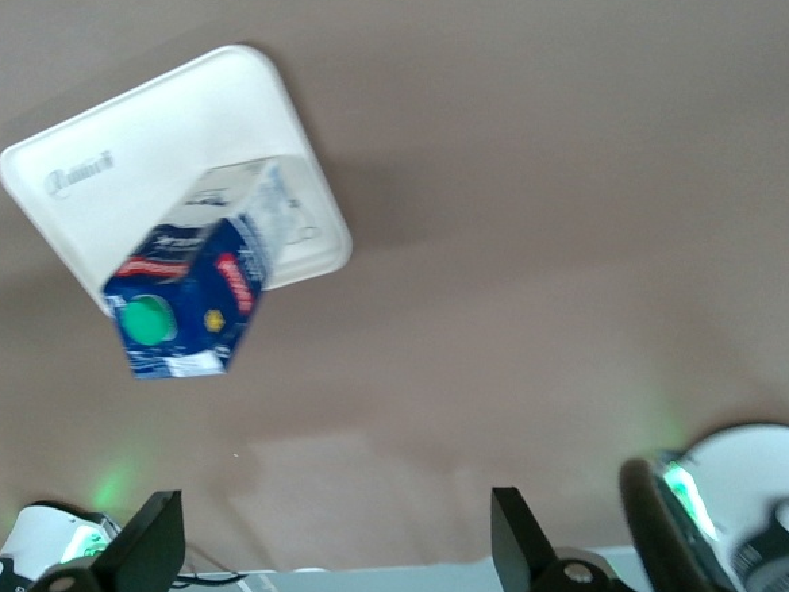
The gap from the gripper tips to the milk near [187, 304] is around 202 mm.
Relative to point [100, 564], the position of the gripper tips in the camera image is higher.
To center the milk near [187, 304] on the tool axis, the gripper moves 103 mm left and 42 mm up.
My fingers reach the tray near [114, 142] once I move 221 mm left, 172 mm up and 334 mm forward.
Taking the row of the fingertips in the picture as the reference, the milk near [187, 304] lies above it.
